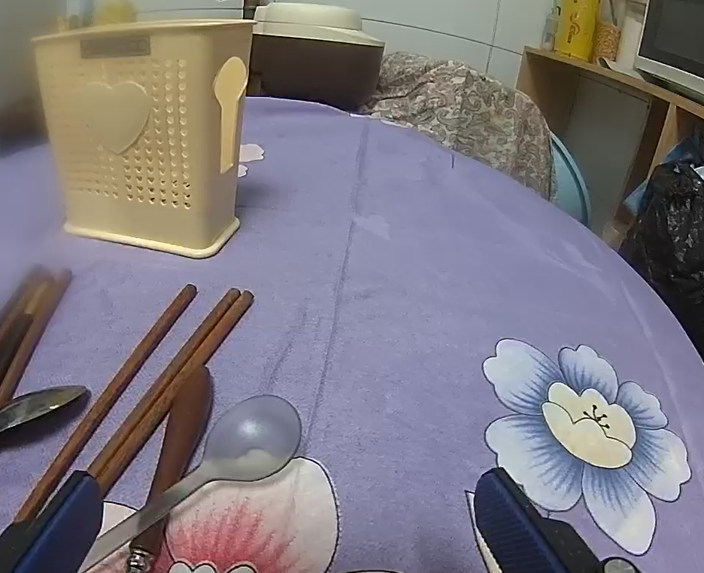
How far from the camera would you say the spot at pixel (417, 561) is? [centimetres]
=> 15.0 centimetres.
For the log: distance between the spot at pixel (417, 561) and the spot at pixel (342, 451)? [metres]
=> 0.058 metres.
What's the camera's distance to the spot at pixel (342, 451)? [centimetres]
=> 18.8 centimetres.
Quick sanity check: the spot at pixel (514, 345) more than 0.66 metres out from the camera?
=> No.
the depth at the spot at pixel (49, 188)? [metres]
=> 0.362 metres.
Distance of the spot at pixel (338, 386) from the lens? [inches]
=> 8.7 inches.
